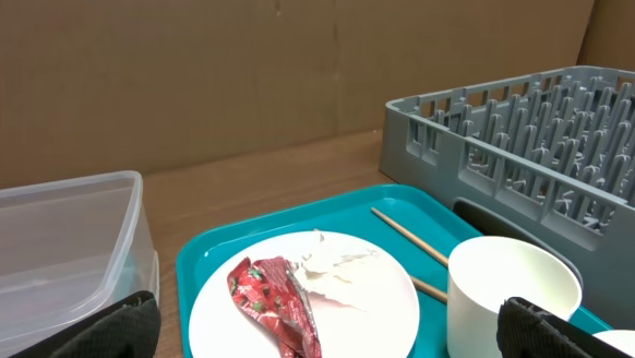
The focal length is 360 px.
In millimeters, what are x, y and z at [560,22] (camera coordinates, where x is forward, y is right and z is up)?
(766, 539, 348)

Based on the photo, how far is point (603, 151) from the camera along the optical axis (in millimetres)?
507

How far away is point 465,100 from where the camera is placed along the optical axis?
22.99 inches

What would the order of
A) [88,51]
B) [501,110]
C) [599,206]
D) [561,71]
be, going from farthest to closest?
[561,71] > [501,110] > [88,51] > [599,206]

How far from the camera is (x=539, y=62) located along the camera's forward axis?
790 millimetres

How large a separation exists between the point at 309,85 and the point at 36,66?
382 mm

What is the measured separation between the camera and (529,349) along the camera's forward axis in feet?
0.26

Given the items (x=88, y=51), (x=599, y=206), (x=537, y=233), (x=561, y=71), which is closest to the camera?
(x=599, y=206)

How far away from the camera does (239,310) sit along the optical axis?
1.005 ft

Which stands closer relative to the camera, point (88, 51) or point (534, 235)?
point (534, 235)

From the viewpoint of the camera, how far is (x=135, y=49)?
1.664 ft

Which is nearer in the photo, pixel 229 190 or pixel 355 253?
pixel 355 253

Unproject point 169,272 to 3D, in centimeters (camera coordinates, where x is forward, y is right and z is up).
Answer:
(37.3, -15.4, -9.8)

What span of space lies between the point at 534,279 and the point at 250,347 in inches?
8.52

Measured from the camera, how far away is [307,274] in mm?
324

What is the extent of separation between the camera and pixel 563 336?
6.9 centimetres

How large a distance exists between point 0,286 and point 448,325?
1.350 feet

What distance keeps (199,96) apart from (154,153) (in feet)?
0.38

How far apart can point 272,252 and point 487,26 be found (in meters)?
0.64

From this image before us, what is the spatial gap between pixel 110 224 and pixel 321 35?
1.391 feet

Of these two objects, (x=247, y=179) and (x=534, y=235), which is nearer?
(x=534, y=235)

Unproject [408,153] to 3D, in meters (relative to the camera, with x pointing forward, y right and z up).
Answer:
(0.484, 0.125, 0.035)

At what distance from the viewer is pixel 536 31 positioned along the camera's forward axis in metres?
0.75
